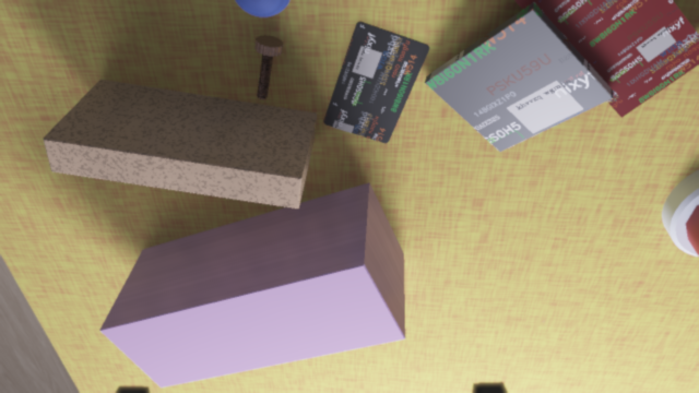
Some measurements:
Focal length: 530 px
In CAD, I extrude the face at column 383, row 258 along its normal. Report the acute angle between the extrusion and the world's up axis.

90 deg

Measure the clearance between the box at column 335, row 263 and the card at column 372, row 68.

4.1 centimeters

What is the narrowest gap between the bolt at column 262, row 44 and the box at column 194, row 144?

1.1 centimeters

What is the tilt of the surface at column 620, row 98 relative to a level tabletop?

0 deg

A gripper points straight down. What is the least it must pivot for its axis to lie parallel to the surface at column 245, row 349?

90 deg

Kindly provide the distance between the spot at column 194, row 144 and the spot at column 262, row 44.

8.2 centimeters

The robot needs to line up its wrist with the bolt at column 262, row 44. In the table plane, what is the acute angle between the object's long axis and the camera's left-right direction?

77 deg

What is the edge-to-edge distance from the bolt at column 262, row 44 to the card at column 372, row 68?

4.4 centimeters

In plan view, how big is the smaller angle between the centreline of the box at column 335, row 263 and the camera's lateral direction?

23 deg

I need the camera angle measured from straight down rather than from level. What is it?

38 deg

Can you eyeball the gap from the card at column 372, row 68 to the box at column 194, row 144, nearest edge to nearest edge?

0.6 centimeters

